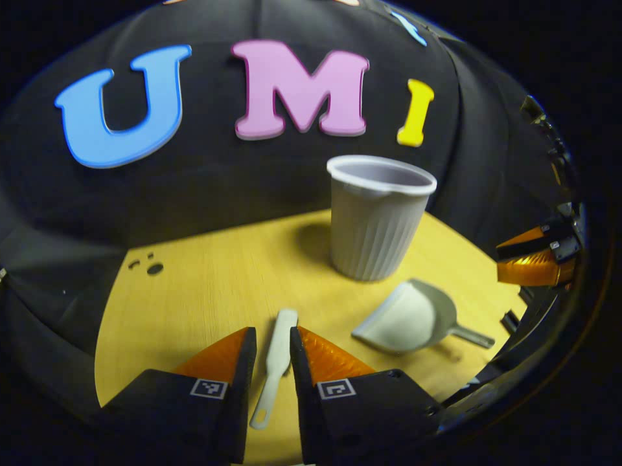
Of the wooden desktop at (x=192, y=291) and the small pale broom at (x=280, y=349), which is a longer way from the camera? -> The wooden desktop
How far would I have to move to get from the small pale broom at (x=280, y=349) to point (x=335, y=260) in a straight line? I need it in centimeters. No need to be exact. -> 25 centimeters
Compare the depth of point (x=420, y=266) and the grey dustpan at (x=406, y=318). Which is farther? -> Point (x=420, y=266)
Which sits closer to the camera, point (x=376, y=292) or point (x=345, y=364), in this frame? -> Point (x=345, y=364)
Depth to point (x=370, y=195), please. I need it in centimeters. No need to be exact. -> 28 centimeters
